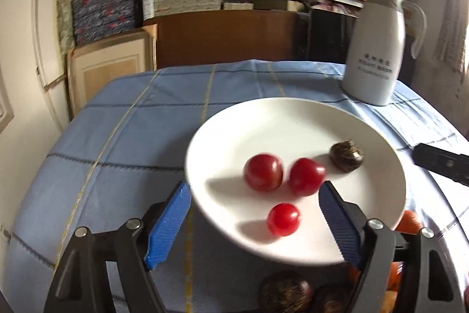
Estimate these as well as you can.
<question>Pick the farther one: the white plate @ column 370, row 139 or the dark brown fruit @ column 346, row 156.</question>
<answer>The white plate</answer>
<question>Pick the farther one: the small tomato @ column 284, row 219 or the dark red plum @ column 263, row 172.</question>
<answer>The dark red plum</answer>
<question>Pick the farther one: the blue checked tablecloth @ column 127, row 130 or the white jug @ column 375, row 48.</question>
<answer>The white jug</answer>
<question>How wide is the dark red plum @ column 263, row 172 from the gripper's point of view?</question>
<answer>Approximately 3.7 centimeters</answer>
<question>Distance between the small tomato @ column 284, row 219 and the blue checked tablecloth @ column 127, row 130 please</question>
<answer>Approximately 28.2 centimeters</answer>
